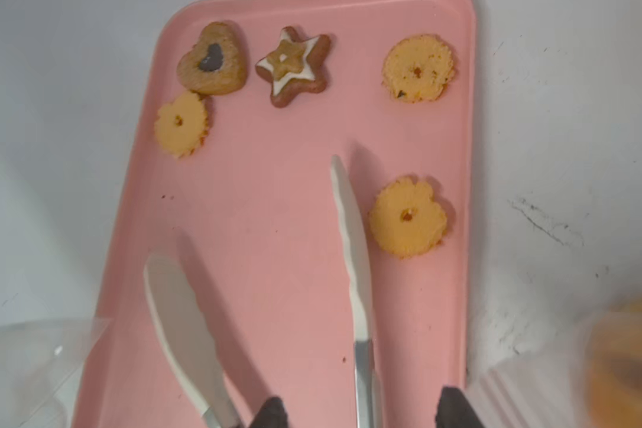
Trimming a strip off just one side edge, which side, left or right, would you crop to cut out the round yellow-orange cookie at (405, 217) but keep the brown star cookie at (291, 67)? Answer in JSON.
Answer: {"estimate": "right"}
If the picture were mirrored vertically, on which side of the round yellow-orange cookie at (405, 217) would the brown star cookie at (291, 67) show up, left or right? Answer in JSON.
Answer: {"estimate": "left"}
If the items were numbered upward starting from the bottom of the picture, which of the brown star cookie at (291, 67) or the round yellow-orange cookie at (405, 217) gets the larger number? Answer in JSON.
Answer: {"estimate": "the brown star cookie"}
